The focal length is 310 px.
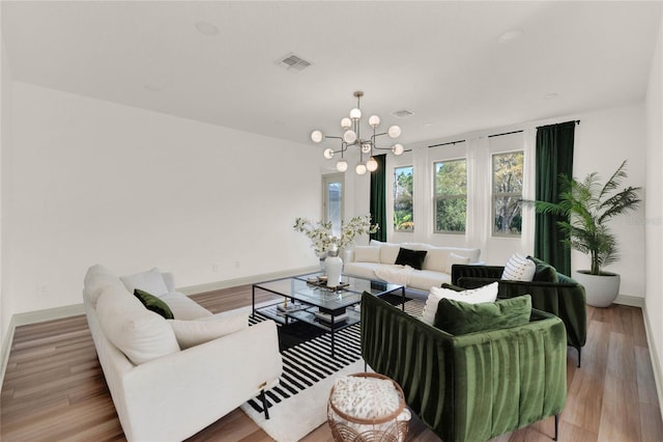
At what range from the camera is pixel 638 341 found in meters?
3.07

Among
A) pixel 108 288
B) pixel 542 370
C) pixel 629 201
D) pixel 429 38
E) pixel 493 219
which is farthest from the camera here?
pixel 493 219

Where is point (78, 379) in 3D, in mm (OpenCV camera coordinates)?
(-2033, 1268, 2449)

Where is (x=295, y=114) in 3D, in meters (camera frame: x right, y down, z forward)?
(-0.54, -1.61, 4.62)

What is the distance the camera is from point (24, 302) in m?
3.64

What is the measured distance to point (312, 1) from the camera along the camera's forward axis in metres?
2.14

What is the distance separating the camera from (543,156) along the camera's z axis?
4828mm

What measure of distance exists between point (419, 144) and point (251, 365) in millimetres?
5582

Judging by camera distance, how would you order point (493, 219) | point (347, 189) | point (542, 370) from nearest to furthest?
point (542, 370)
point (493, 219)
point (347, 189)

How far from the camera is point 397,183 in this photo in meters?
6.85

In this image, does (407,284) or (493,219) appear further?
(493,219)

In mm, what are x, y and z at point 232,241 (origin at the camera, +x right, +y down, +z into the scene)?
(-1798, 367, 5547)

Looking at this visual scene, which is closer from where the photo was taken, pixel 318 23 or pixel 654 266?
pixel 318 23

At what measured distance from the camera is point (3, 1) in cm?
216

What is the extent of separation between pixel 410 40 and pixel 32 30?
10.3 feet

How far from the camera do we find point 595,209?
14.6 feet

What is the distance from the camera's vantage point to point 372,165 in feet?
11.1

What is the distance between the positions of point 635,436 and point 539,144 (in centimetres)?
423

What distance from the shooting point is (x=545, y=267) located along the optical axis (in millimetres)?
2879

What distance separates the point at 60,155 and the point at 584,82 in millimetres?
6353

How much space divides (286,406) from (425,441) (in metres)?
0.91

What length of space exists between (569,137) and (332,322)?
4612mm

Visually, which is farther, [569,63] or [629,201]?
[629,201]
